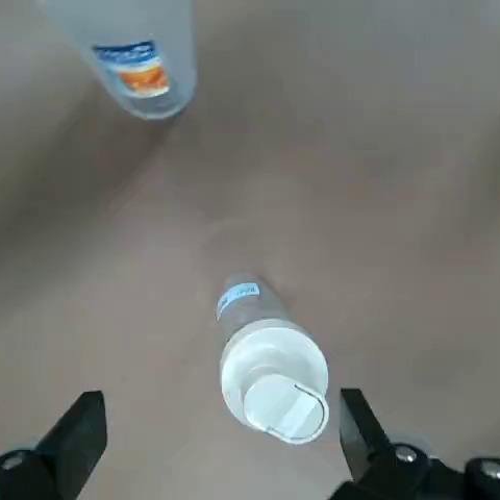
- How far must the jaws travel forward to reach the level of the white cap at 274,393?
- 2.9 cm ahead.
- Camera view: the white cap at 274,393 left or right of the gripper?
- Looks like right.
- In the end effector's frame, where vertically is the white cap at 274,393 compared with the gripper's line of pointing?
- Go 1.4 cm down.
